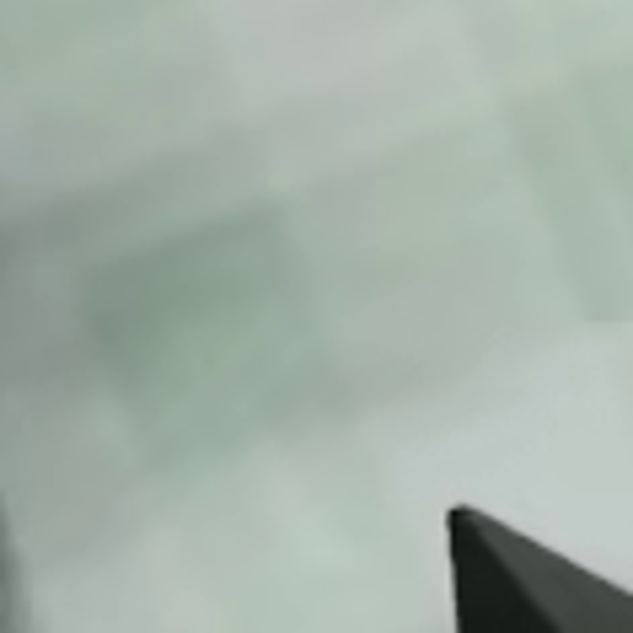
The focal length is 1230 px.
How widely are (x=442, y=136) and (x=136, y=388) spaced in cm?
6.9

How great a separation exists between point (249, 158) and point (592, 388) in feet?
0.22

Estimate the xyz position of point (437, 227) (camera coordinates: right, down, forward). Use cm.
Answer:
(2.0, -1.5, 20.4)

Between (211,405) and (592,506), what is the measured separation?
2.57 inches

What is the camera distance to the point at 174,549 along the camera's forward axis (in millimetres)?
219

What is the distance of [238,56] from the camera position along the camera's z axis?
0.21m

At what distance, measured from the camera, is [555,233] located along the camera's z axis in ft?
0.66

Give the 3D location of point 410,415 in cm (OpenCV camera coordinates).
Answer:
(1.6, 1.7, 20.7)

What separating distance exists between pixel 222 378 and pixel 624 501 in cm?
6.9

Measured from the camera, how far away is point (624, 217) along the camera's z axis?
198 mm

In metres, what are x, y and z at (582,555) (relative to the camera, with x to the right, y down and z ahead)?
(0.042, 0.038, 0.203)

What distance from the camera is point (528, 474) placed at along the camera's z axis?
0.667ft

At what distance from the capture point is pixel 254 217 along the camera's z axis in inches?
8.32

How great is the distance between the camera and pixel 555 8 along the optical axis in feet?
0.65

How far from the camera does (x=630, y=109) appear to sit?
19.7 centimetres

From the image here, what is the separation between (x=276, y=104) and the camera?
20.8cm

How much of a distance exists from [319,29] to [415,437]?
70 mm

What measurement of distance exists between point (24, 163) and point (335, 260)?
0.196ft
